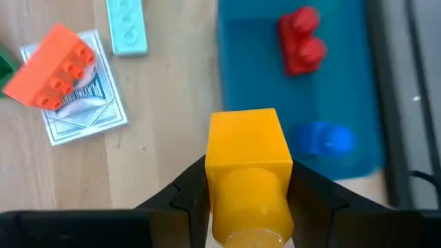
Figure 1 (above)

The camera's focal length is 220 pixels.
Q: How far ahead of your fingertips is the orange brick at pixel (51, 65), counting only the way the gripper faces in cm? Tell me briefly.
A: About 7.5 cm, forward only.
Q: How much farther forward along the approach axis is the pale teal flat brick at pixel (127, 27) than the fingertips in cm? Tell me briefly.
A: 13.7 cm ahead.
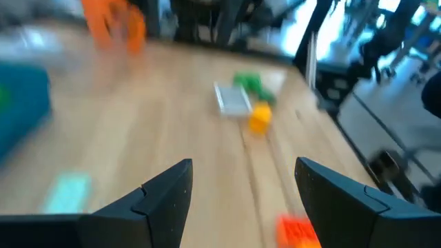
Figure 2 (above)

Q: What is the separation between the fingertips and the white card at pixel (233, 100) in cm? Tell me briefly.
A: It's 34.8 cm.
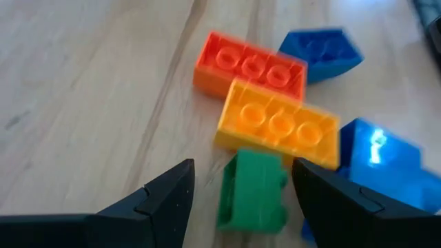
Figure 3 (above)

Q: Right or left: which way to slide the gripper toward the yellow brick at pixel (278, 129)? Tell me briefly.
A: For the yellow brick at pixel (278, 129), it's right.
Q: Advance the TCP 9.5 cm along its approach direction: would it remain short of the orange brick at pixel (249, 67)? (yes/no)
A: no
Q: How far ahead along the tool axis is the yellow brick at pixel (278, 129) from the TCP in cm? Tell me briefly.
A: 1.1 cm along the approach axis.
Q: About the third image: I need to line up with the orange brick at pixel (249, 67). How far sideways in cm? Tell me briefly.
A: 0.6 cm right, approximately.
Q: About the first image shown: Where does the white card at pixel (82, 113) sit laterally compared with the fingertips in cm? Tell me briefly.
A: Roughly 13.4 cm left for the white card at pixel (82, 113).
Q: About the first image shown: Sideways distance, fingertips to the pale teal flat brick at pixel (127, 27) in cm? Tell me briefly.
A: My estimate is 10.2 cm left.
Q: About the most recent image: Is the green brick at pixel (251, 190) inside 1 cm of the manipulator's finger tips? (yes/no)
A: no
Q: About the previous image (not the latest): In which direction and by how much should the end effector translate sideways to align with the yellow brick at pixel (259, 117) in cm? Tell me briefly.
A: Roughly 5.7 cm right for the yellow brick at pixel (259, 117).
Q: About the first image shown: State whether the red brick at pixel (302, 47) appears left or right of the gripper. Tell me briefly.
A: Right for the red brick at pixel (302, 47).
